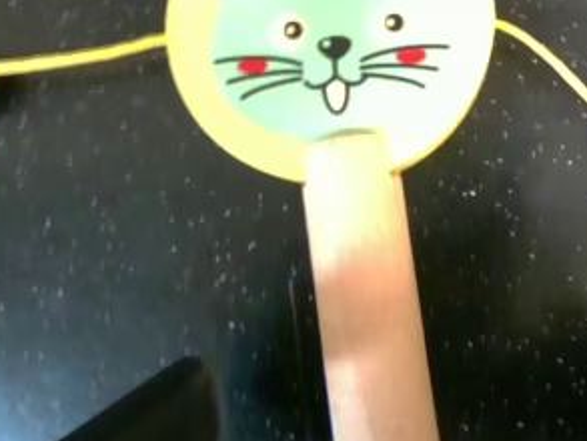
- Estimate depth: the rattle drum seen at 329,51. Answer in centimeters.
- It's roughly 9 cm from the lens.
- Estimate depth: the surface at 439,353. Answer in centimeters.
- It's roughly 10 cm from the lens.
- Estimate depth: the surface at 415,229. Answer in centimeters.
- It's roughly 10 cm from the lens.
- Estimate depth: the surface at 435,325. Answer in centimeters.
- It's roughly 10 cm from the lens.
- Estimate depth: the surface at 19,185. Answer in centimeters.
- It's roughly 12 cm from the lens.
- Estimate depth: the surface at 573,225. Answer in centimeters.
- It's roughly 10 cm from the lens.
